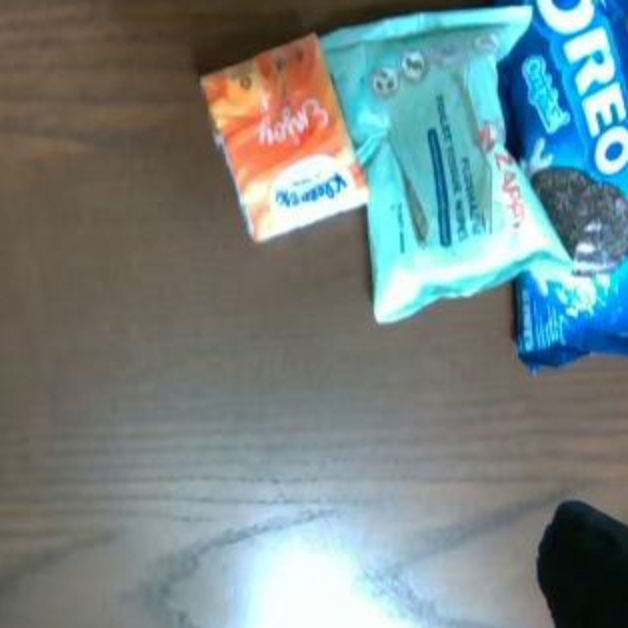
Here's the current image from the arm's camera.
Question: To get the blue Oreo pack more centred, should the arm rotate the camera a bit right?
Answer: Yes.

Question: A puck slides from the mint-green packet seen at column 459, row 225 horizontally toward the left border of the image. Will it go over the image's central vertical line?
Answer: Yes.

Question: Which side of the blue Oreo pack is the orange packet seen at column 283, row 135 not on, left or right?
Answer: Right.

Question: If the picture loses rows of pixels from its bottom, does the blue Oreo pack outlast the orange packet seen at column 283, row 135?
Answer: No.

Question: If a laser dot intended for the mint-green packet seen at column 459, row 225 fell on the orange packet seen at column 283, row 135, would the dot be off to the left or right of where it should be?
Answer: Left.

